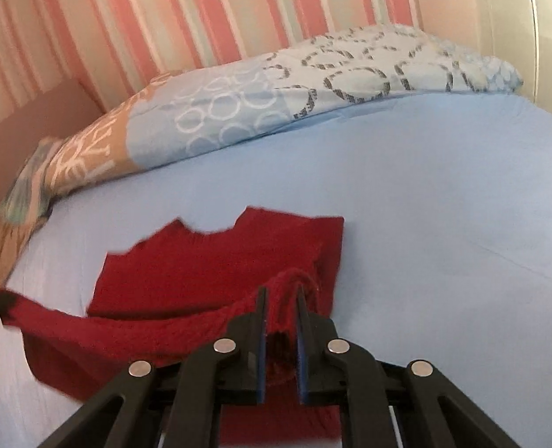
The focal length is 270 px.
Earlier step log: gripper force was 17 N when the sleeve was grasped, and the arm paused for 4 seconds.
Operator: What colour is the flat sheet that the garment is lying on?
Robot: The sheet is pale blue.
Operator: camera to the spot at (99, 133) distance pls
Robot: 780 mm
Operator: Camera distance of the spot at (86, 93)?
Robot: 1424 mm
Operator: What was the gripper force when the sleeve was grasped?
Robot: 17 N
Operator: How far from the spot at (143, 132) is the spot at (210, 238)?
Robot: 504 mm
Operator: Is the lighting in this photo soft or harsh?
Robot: Soft
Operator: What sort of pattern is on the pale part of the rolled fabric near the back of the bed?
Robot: Rings and leafy shapes
